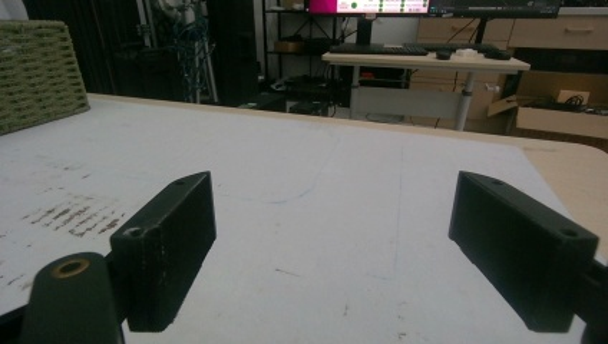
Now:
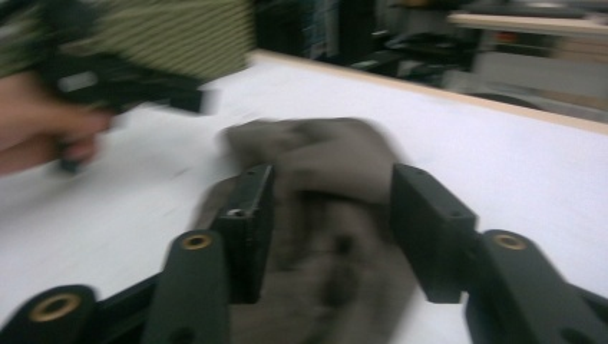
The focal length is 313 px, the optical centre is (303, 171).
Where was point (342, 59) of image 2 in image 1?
[229, 103]
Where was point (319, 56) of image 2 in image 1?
[204, 102]
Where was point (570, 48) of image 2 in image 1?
[420, 80]
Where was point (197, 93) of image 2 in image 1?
moved
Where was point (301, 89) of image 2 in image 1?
[157, 127]
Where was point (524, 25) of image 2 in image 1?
[382, 60]
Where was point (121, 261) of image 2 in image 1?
out of view
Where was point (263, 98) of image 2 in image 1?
[101, 142]
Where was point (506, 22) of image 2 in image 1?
[368, 59]
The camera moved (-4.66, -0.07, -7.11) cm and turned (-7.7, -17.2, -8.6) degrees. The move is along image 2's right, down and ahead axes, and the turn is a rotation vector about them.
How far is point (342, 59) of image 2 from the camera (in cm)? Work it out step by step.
Match in image 1: (229, 103)
Lens distortion: small
Corrected for the turn = (229, 103) rotated by (7.7, 17.2, 8.6) degrees = (337, 56)
Shift in x = 337 − 342 = -5 px, too small to triangulate
Depth by eye ≈ 251.2 cm
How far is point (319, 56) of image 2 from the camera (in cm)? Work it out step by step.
Match in image 1: (204, 102)
Lens distortion: small
Corrected for the turn = (204, 102) rotated by (7.7, 17.2, 8.6) degrees = (313, 53)
Shift in x = 313 − 319 = -6 px, too small to triangulate
Depth by eye ≈ 247.9 cm
